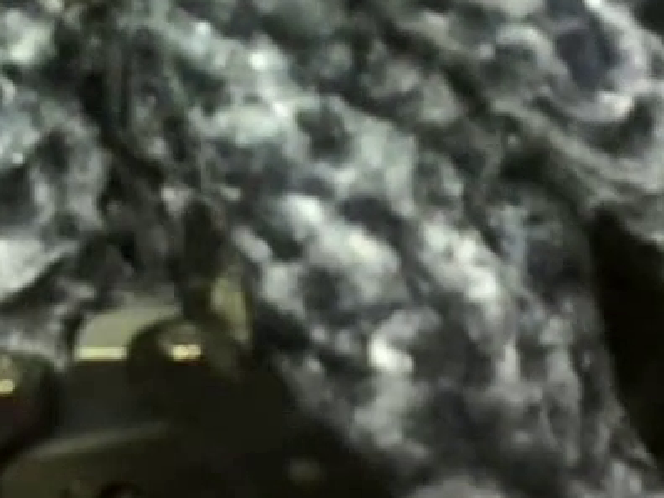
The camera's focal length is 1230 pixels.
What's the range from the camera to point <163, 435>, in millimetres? Roughly 114 millimetres
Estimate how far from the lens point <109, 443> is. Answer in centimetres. Roughly 11.7 centimetres
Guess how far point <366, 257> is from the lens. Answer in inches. Roughly 5.2 inches
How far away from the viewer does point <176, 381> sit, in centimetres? Roughly 11.9 centimetres
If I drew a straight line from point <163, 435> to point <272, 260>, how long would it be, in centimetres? Roughly 2.7 centimetres
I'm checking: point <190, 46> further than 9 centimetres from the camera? Yes
